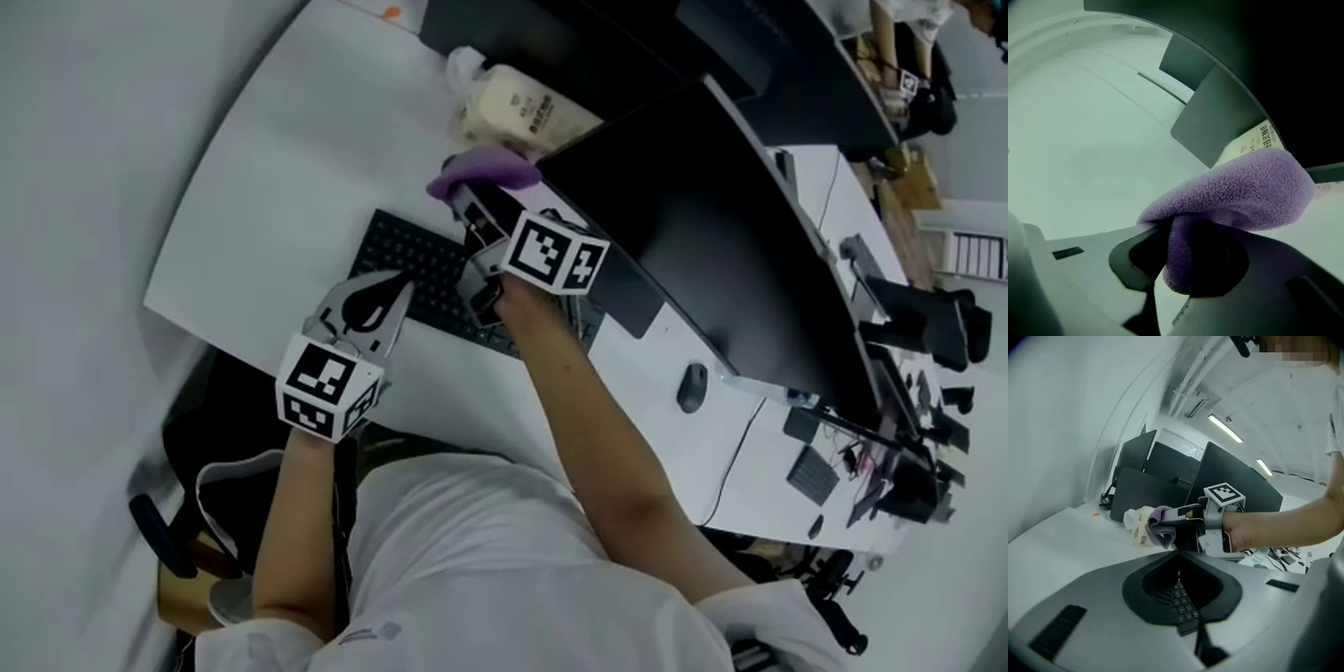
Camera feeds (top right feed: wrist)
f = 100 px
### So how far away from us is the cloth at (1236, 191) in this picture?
Depth: 7.2 cm.

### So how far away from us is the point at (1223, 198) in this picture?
Depth: 7.6 cm.

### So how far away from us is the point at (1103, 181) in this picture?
Depth: 42.9 cm.

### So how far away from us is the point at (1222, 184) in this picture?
Depth: 7.7 cm.

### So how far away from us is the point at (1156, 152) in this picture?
Depth: 57.1 cm.

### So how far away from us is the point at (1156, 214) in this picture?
Depth: 9.4 cm.

